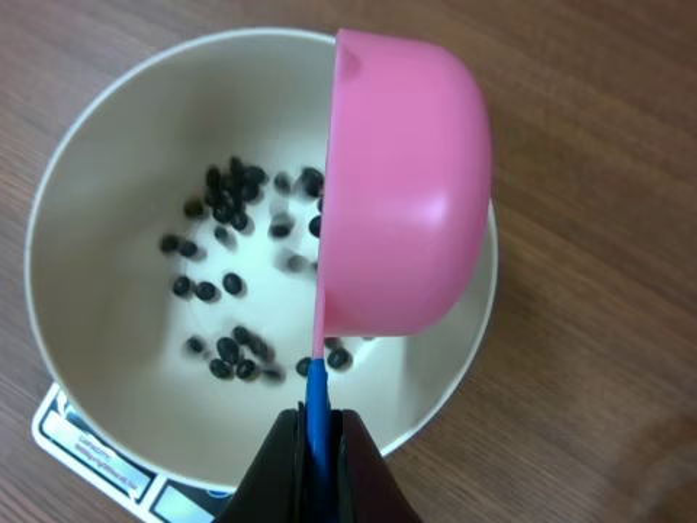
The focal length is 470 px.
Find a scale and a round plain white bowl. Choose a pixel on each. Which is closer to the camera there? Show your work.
Scale: pixel (161, 501), depth ≈ 23.3 cm
Round plain white bowl: pixel (227, 96), depth ≈ 20.9 cm
Compare the depths: 20.9 < 23.3
Closer to the camera: round plain white bowl
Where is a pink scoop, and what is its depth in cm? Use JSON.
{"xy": [407, 167], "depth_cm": 8.7}
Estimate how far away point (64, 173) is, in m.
0.179
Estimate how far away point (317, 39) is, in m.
0.180
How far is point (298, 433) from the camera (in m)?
0.080
